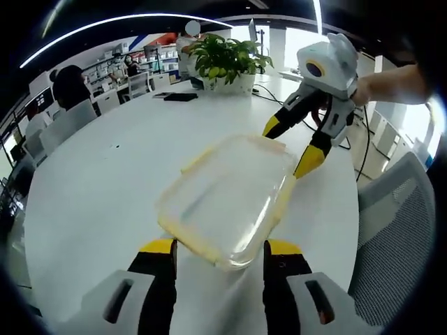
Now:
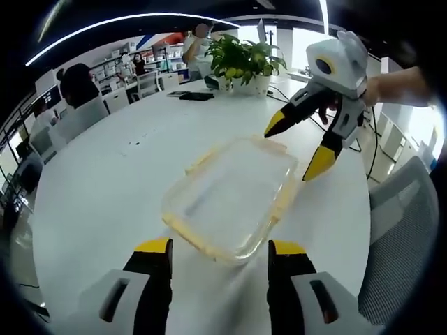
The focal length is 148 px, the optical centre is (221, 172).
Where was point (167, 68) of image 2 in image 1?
[159, 68]
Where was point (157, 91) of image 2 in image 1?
[148, 91]
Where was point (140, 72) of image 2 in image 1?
[131, 73]
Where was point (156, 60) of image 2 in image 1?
[148, 60]
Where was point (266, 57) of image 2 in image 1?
[250, 55]
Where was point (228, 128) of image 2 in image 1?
[206, 127]
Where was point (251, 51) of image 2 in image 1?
[236, 50]
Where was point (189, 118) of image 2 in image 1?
[170, 119]
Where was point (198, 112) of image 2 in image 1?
[180, 112]
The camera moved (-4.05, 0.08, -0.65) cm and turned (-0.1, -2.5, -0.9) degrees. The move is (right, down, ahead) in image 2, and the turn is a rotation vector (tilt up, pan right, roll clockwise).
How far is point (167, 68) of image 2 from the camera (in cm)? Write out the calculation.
Same point in image 1: (159, 68)
Lens distortion: too large to triangulate
Estimated depth ≈ 331.7 cm
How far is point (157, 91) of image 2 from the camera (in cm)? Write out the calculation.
Same point in image 1: (148, 91)
Lens distortion: too large to triangulate
Estimated depth ≈ 255.4 cm
